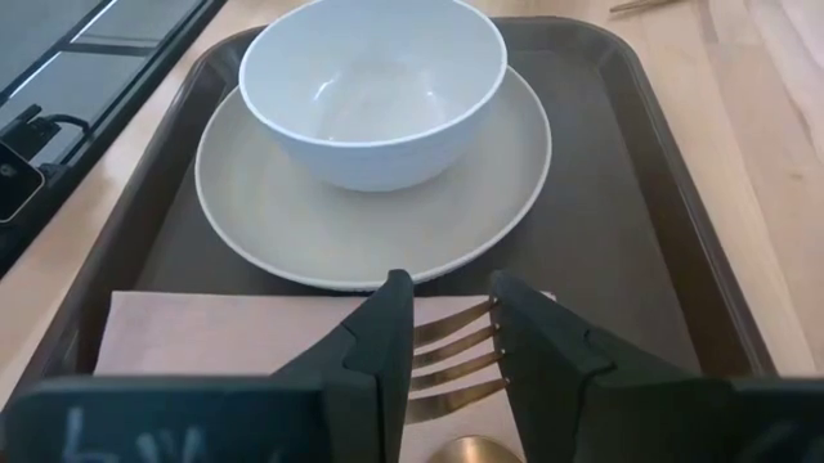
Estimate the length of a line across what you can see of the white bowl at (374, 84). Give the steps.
Physical size ~ 12.9 cm
Edges: (241, 95), (495, 95)
Size in pixels = 495 - 241 = 254 px
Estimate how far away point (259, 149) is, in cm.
28.3
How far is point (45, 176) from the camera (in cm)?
29.1
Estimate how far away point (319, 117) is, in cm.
27.5
